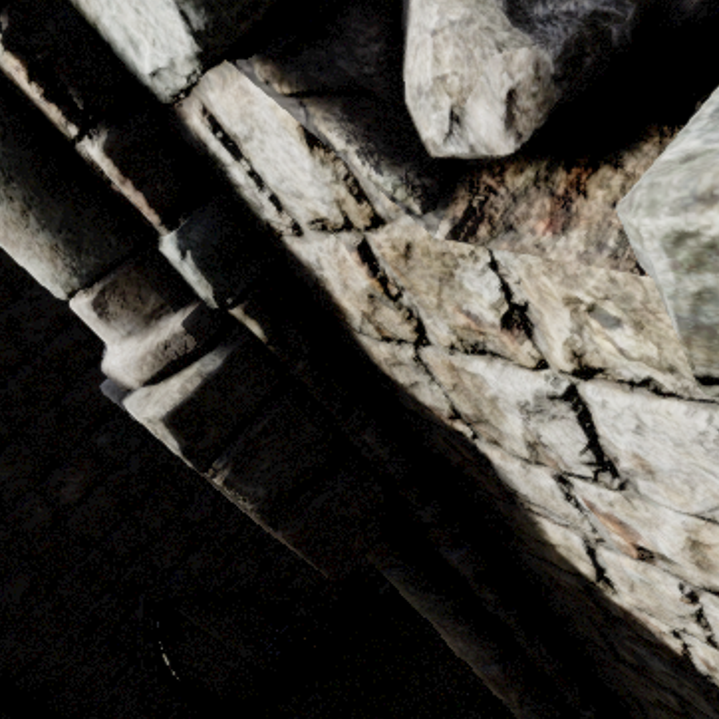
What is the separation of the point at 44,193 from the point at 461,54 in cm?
164

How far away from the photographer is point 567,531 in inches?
94.2

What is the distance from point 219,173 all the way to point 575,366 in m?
1.33

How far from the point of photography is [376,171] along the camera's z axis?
158 centimetres

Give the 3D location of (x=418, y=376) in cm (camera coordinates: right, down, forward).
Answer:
(22, 8, 229)

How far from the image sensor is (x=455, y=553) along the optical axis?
313 cm

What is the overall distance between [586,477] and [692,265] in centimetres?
105

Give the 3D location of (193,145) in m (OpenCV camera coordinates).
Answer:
(-0.52, -0.65, 2.17)

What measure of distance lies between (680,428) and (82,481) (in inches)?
271

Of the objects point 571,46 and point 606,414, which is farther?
point 606,414

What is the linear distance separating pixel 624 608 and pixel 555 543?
0.42 m

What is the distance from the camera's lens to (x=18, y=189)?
2.35 m

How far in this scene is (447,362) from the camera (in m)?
2.01

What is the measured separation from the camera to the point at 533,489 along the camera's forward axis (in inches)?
90.9

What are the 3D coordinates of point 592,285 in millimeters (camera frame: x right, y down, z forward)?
(454, -135, 1234)

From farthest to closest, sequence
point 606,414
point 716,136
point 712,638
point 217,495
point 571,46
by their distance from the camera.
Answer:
point 217,495, point 712,638, point 606,414, point 571,46, point 716,136

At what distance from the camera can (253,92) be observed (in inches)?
64.9

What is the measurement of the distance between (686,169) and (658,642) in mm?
2346

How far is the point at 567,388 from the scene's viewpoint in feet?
5.21

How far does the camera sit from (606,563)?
2.33 meters

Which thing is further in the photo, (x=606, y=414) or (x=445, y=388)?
(x=445, y=388)

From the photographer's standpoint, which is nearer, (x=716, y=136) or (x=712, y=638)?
(x=716, y=136)

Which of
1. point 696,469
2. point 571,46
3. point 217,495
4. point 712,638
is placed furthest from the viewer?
point 217,495
